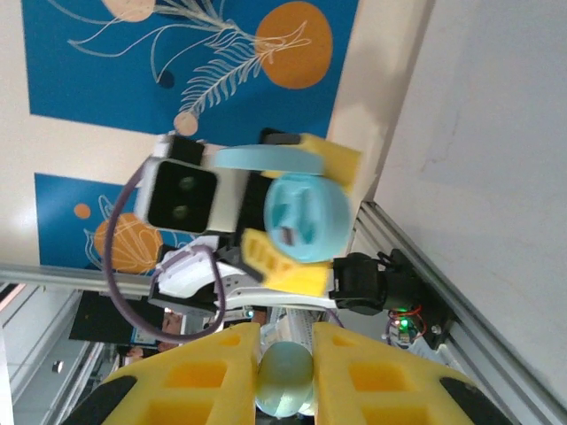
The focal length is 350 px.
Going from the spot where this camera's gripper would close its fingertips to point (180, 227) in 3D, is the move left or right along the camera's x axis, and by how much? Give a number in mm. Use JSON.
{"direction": "left", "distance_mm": 63}

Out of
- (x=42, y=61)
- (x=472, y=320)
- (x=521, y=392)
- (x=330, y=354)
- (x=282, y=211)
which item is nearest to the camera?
(x=330, y=354)

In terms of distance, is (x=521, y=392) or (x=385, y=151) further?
(x=385, y=151)

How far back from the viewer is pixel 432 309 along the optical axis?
52.1 cm

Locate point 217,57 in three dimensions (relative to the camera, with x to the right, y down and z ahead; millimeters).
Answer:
(-129, -310, 695)

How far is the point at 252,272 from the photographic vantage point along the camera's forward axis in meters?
0.20

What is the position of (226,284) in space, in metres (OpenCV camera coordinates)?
(-0.087, 0.114, 0.550)

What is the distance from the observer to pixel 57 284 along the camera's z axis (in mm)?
818

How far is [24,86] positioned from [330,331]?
2.745 feet

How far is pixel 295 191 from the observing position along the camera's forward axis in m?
0.16

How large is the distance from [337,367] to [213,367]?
25mm

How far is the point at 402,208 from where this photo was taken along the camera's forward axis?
0.67 m

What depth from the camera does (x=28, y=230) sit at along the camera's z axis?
0.80 m

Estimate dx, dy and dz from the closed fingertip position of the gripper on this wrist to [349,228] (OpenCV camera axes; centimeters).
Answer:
(2.8, -2.7, 5.6)

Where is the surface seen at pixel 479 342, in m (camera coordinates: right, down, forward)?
(0.249, 0.163, 0.434)

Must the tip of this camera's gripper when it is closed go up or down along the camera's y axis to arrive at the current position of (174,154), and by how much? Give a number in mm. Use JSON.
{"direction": "up", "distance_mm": 69}

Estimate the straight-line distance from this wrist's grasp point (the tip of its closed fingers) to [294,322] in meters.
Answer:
0.91

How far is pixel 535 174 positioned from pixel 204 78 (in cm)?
59.4

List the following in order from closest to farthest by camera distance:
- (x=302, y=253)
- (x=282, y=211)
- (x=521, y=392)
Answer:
(x=302, y=253) < (x=282, y=211) < (x=521, y=392)

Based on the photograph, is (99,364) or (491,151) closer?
(491,151)

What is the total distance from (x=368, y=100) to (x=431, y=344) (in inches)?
20.06

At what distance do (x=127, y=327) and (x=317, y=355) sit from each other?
999mm

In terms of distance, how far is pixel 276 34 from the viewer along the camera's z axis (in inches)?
27.15

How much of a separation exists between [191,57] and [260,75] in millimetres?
141

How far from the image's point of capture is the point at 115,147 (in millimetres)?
743

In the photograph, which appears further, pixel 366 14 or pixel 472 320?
pixel 366 14

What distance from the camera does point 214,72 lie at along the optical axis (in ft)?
2.31
